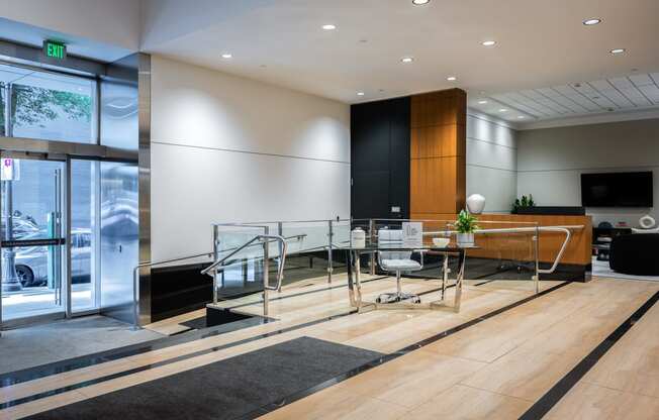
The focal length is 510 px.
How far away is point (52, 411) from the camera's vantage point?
9.50 ft

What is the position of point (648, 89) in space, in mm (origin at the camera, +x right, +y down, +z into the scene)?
(6391, -2421, 10203)

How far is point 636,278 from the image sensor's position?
8.30 metres

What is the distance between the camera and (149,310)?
22.7 ft

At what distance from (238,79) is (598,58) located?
5.20 meters

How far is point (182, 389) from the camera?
126 inches

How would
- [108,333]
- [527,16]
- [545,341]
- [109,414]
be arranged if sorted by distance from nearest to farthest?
1. [109,414]
2. [545,341]
3. [527,16]
4. [108,333]

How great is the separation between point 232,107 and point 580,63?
5.11 meters

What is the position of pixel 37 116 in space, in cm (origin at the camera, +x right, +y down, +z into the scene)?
(-396, -127, 692)

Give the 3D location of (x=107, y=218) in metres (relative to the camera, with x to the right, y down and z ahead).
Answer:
(-3.21, 0.12, 7.36)

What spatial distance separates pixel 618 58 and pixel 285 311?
5.64 metres

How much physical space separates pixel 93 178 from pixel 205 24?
10.4ft

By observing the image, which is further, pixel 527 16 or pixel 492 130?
pixel 492 130

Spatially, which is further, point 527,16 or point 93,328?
point 93,328

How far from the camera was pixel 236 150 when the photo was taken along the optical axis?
313 inches

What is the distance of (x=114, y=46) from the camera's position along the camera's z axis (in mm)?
6523

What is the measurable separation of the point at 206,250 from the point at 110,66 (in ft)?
9.80

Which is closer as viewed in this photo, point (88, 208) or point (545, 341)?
point (545, 341)

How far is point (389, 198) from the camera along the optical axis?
956cm

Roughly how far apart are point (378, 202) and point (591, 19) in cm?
504

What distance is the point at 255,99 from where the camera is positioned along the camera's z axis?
822 cm

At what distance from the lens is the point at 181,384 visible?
10.8 feet

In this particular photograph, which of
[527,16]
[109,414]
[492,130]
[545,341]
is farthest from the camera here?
[492,130]
